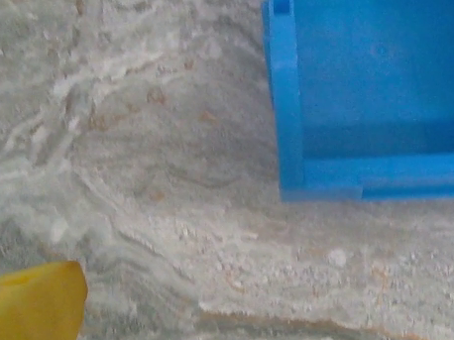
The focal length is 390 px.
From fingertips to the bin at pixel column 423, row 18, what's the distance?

25.8 cm

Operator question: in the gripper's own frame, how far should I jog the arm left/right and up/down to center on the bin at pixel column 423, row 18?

right by 11.0 cm, then up by 2.6 cm

